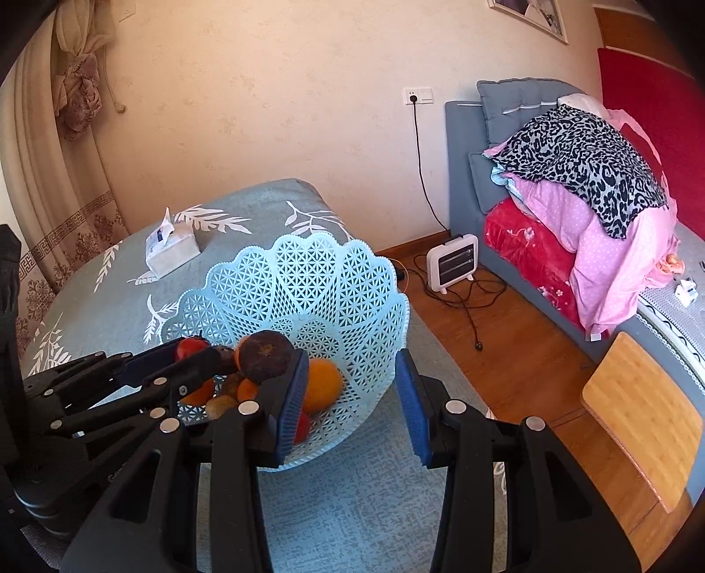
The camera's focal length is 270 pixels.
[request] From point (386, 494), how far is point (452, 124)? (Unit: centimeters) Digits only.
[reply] 153.4
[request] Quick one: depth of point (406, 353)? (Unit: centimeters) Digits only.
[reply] 11.3
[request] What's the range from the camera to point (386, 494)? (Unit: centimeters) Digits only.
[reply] 12.5
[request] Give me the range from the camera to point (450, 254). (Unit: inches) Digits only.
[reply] 48.1
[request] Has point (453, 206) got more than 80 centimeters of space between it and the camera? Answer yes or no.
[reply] yes
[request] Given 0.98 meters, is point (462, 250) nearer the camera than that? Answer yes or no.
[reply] no
